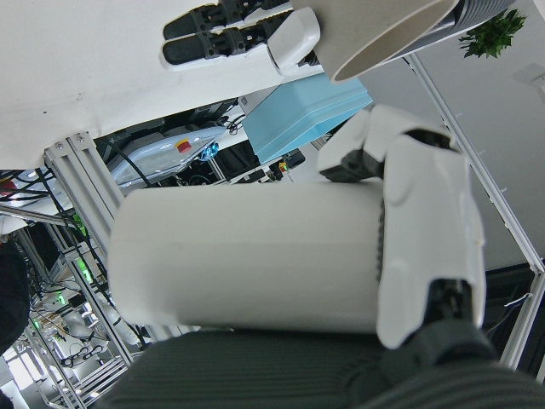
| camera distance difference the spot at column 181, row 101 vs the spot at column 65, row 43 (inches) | 11.5 |
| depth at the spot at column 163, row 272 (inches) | 4.4 |
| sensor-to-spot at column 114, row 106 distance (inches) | 21.7 |
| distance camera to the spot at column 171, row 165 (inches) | 39.2 |
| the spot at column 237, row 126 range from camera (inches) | 42.0 |
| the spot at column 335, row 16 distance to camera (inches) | 10.0 |
